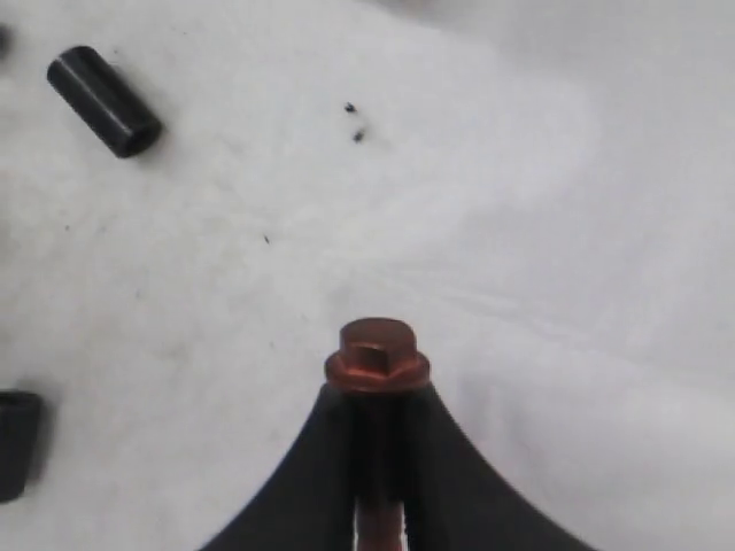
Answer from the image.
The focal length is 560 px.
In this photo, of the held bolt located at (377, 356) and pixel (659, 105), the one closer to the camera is the held bolt located at (377, 356).
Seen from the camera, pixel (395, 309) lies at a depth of 20 cm.
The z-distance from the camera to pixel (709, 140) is 19 cm.
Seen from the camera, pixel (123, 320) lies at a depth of 20 cm.
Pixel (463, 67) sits 20 cm from the camera.
